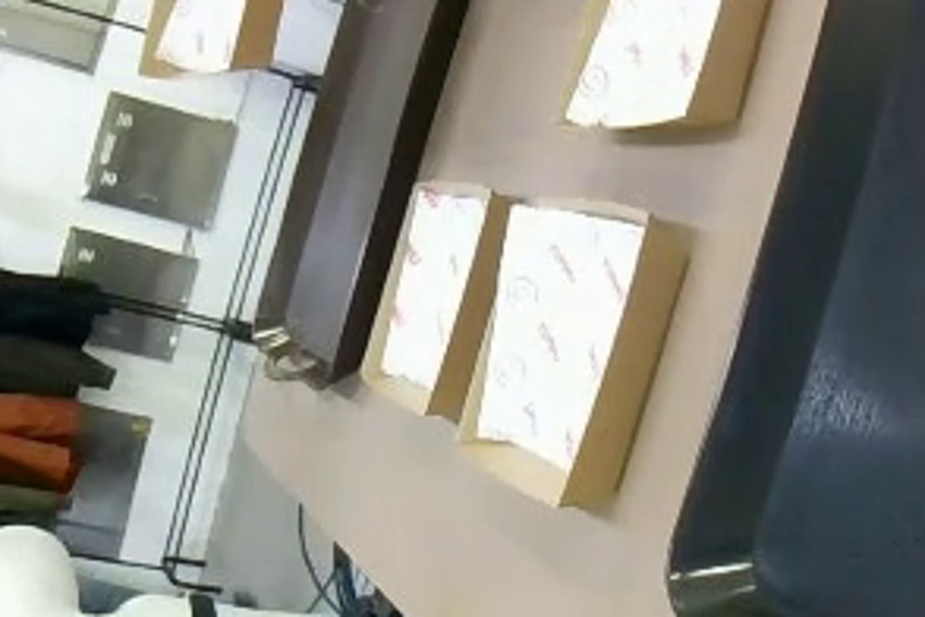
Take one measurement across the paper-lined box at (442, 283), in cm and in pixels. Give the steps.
Physical span ≈ 14.7 cm
Edge pixels: (408, 406), (469, 188)
Span in the image = √((469 - 408)² + (406 - 188)²) = 226 px
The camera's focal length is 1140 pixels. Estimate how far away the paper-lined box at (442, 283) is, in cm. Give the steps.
Depth = focal length × physical span / span in the image = 1140 × 14.7 / 226 = 74.2 cm
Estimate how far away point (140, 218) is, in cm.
407.7
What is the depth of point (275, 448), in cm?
105.2
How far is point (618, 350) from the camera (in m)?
0.522
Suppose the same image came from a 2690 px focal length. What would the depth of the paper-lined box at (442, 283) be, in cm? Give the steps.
Depth = focal length × physical span / span in the image = 2690 × 14.7 / 226 = 175.0 cm
